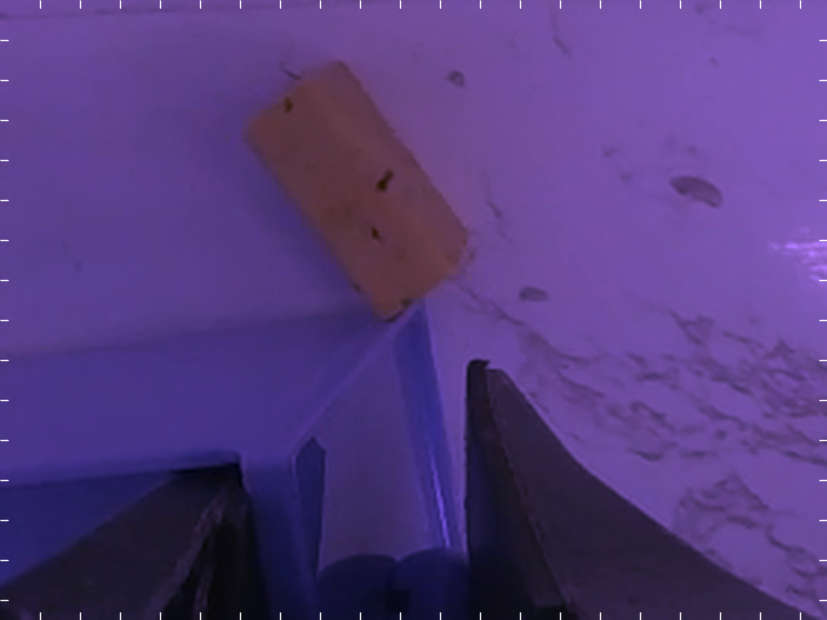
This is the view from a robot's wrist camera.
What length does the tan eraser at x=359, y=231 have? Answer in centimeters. 3.3 cm.
